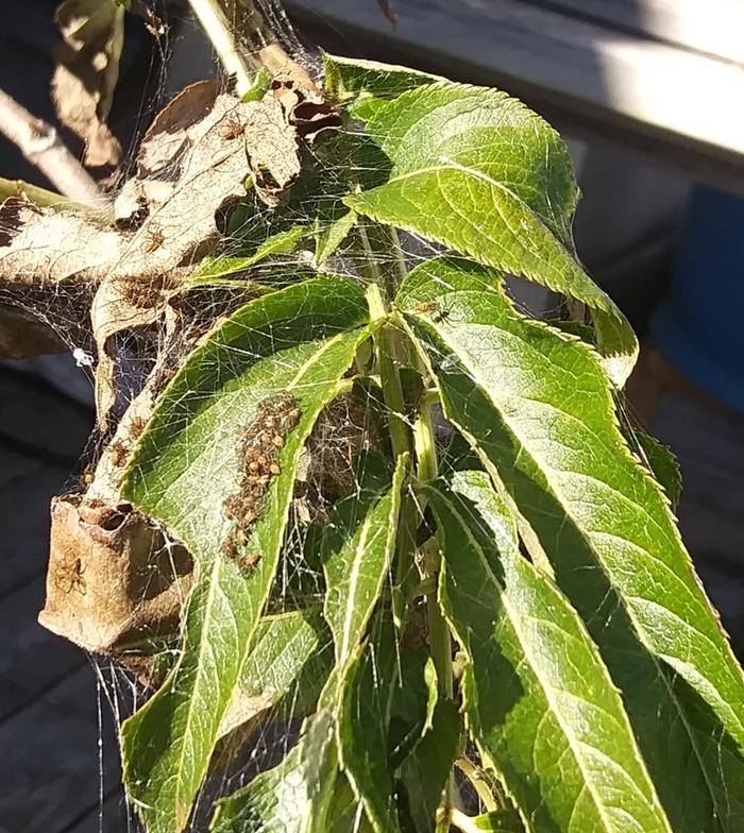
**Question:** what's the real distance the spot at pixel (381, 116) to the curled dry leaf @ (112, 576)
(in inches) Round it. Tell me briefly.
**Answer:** About 4in, straight-line.

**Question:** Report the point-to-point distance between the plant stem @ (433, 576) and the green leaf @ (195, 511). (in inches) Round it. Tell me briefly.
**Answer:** Around 2in, point to point.

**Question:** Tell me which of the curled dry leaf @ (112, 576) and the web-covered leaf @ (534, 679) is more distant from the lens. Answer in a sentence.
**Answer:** My answer is the curled dry leaf.

